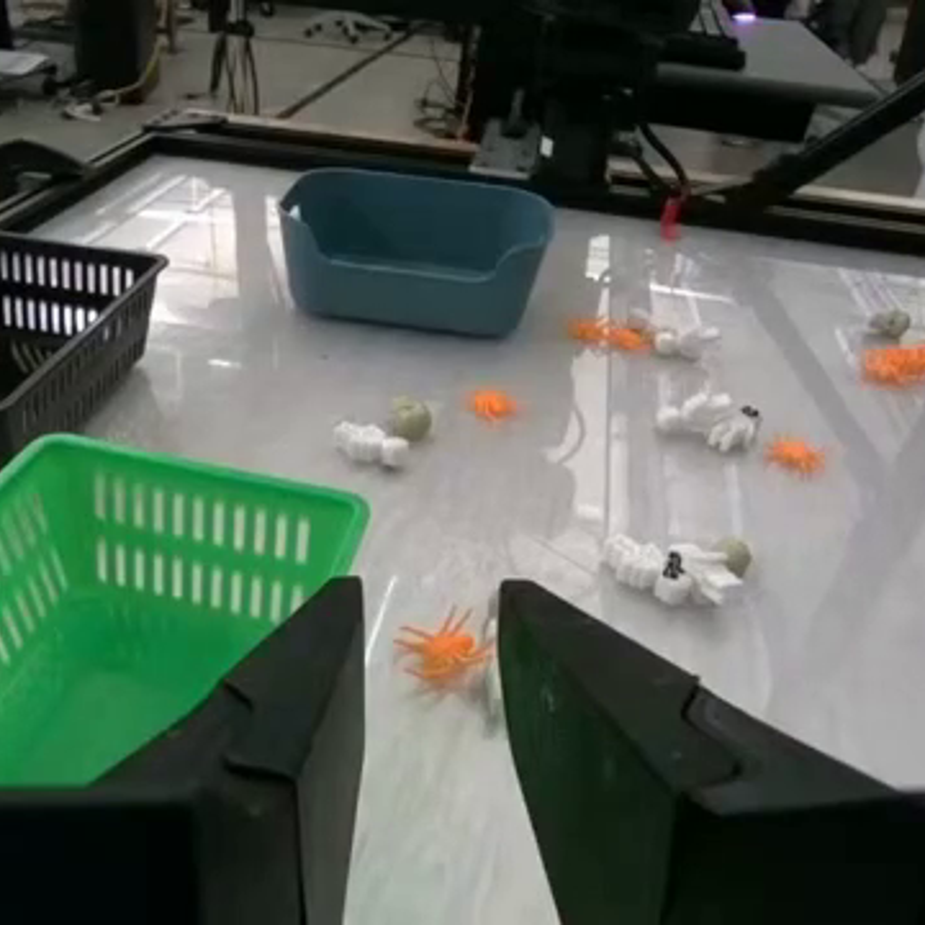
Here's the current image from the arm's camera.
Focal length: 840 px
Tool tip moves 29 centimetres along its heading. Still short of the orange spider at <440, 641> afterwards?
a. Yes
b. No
b
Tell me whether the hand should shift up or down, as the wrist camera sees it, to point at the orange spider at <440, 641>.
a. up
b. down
b
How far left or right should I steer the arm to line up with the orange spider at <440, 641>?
right by 1.7 centimetres
